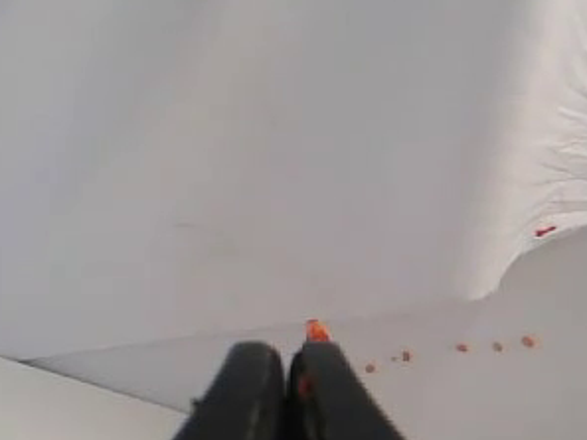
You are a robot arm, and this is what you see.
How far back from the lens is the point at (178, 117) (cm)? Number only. 69.4
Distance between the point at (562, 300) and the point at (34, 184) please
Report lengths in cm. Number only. 40.3
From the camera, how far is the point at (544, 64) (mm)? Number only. 563
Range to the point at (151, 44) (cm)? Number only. 68.8
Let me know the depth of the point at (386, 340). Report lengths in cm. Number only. 69.2
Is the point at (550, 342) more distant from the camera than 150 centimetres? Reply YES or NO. NO
